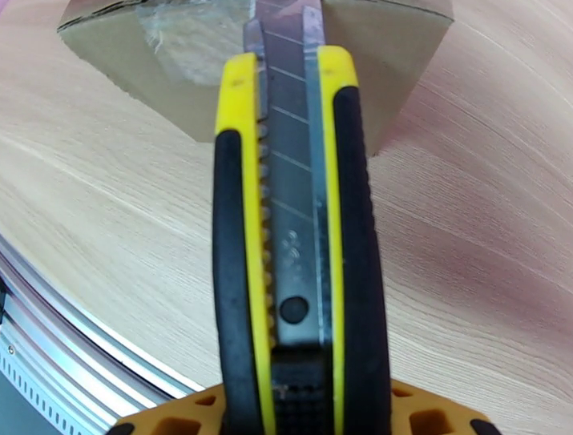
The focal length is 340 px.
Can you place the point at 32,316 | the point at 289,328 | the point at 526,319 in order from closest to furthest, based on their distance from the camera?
the point at 289,328 < the point at 526,319 < the point at 32,316

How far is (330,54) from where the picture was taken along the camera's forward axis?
0.065 m

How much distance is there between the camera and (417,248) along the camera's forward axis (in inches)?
8.98

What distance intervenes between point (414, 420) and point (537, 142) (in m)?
0.273

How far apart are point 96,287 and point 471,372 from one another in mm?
317

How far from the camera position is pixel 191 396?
0.075 m

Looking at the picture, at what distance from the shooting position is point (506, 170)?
0.742 ft

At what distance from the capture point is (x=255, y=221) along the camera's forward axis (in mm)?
60

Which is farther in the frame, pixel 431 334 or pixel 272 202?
pixel 431 334

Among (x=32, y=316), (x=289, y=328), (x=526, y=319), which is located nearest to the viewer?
(x=289, y=328)

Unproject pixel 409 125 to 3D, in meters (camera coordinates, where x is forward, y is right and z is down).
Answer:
(0.233, 0.091, -0.069)

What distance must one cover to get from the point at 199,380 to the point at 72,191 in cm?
19.3

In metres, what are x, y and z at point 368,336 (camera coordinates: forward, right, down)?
(0.054, 0.014, 0.020)

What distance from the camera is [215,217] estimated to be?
2.37 inches

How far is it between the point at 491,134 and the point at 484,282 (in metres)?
0.119

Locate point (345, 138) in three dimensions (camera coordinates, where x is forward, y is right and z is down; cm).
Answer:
(6.0, 1.1, -1.4)

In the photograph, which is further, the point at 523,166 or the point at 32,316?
the point at 32,316

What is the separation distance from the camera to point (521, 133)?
226 millimetres

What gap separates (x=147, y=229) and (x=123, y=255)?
0.030 meters

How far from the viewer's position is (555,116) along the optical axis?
22.4 cm

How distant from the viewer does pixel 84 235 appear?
24.7cm

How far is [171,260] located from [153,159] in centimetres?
8.0

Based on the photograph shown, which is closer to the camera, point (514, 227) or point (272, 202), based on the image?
point (272, 202)
